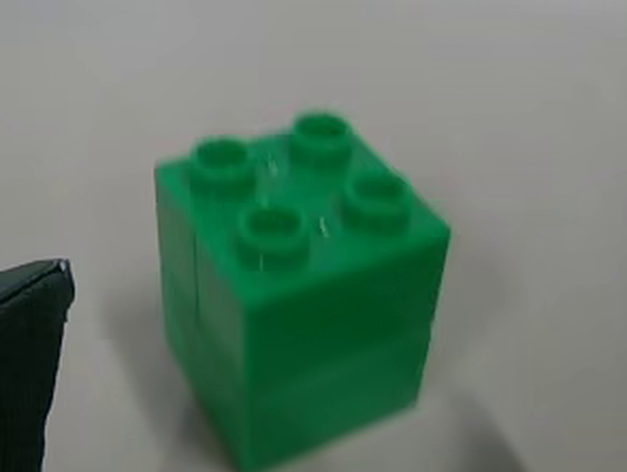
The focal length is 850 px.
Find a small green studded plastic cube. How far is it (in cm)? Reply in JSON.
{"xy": [301, 287], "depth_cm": 10.2}
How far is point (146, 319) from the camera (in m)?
0.139
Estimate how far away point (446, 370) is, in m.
0.134
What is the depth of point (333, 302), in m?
0.106
